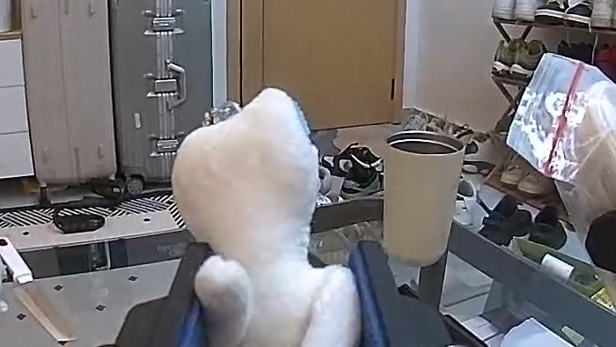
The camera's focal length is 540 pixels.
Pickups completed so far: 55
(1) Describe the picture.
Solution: A gripper with dark blue jaws holds a white plush toy over a glass-topped table, with a cream tumbler, suitcases, a wooden door and many shoes beyond it.
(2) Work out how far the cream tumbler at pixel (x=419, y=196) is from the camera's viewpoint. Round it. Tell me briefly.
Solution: I'd estimate 20 in.
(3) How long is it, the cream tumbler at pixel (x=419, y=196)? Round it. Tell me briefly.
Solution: Looks like 5 in.
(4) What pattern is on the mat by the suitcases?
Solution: It has black and white diagonal stripes.
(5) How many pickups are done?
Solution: 55 pickups
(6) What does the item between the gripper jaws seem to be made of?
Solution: It seems to be made of soft, fuzzy plush fabric.
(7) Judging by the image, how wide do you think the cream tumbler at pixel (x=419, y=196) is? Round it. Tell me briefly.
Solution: Maybe 3 in.
